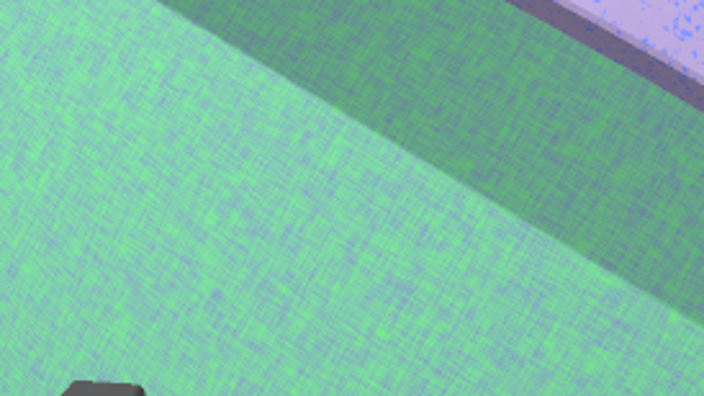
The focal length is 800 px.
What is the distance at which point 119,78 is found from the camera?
3.734 ft

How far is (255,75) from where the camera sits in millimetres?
1079

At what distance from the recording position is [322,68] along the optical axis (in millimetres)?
1055

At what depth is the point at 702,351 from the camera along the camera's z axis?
880 millimetres
